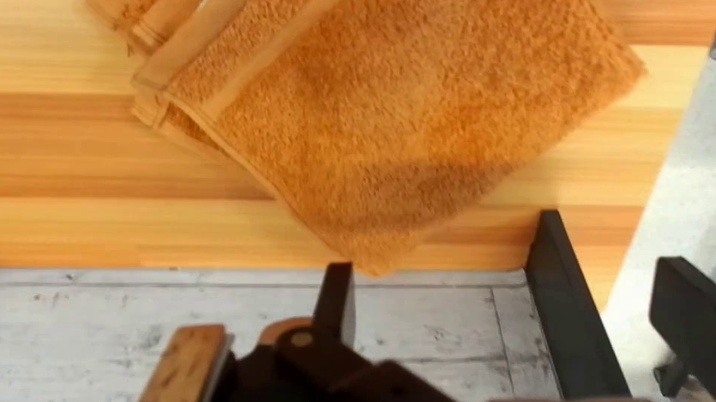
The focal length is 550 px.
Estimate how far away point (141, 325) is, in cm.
27.6
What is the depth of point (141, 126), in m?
0.26
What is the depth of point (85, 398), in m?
0.24
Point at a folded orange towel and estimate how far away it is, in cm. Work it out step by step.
Location: (386, 100)
Endpoints: (133, 112), (595, 112)
Span in pixels = 595 − 133 = 462 px
Real span ≈ 20.8 cm
Distance from the camera = focal length × real span ÷ span in pixels = 550 × 20.8 ÷ 462 = 24.8 cm
